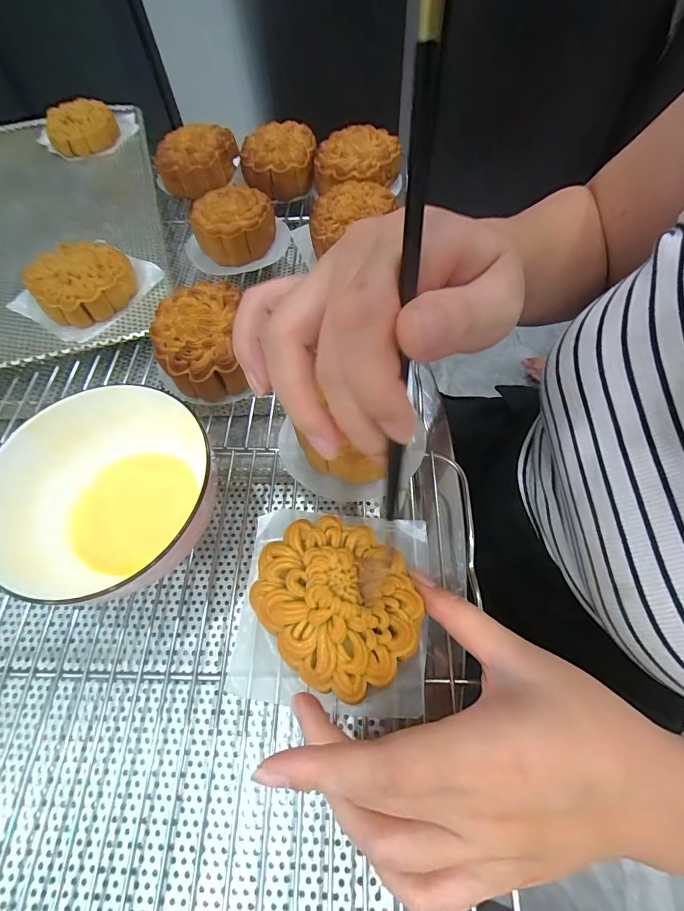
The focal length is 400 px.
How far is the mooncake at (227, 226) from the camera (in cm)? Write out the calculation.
Opposite edges: (190, 225), (276, 225)
Real span ~ 7.7 cm
Apparent span = 276 - 190 = 86 px
Distance = focal length * real span / apparent span = 400 * 7.7 / 86 = 35.8 cm
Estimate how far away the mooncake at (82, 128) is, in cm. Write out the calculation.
Opposite edges: (45, 128), (119, 128)
Real span ~ 8.9 cm
Apparent span = 119 - 45 = 74 px
Distance = focal length * real span / apparent span = 400 * 8.9 / 74 = 48.1 cm
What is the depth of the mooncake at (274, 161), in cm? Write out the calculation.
Opposite edges: (278, 122), (279, 202)
Real span ~ 8.0 cm
Apparent span = sqrt((279 - 278)**2 + (202 - 122)**2) = 80 px
Distance = focal length * real span / apparent span = 400 * 8.0 / 80 = 40.0 cm
